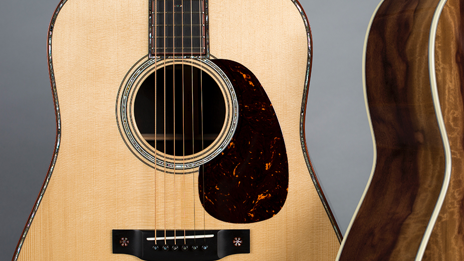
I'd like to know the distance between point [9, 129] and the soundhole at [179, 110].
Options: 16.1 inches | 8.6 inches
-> 16.1 inches
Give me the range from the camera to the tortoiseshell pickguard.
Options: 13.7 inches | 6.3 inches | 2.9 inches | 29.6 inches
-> 29.6 inches
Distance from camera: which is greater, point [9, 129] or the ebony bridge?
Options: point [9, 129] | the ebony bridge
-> point [9, 129]
